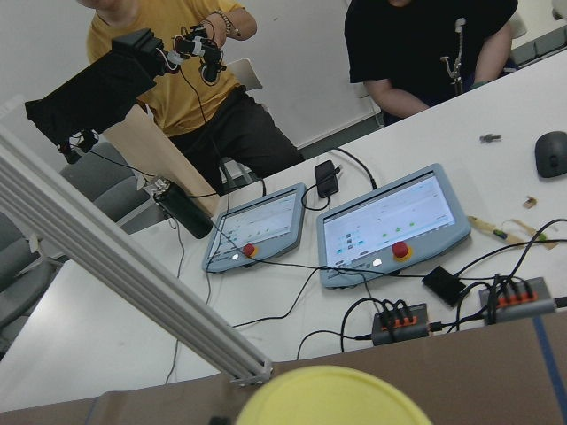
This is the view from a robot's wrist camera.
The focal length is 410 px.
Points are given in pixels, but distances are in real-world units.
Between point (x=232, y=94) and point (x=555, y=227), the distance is 1219 millimeters.
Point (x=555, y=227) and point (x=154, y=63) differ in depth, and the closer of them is point (x=555, y=227).
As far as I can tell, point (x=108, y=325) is 1187 millimeters from the camera.
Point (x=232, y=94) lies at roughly 1583 millimeters from the camera.
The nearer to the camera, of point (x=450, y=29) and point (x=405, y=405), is point (x=405, y=405).
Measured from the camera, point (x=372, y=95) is 1470 millimeters away.
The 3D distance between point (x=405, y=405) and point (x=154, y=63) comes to 958 millimeters.
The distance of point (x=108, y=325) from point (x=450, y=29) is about 1375 millimeters.
